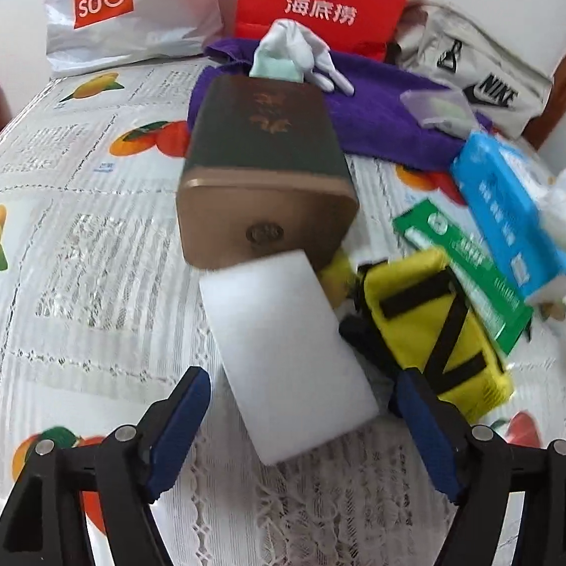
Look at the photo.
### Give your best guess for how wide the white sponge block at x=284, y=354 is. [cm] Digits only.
4.8

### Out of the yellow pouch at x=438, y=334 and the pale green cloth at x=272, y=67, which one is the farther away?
pale green cloth

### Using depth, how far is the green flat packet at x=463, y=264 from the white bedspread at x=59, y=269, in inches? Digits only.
10.3

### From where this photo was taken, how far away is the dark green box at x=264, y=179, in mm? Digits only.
117

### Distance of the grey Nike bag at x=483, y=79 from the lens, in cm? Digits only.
34.4

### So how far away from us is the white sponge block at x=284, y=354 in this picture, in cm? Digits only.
11.6

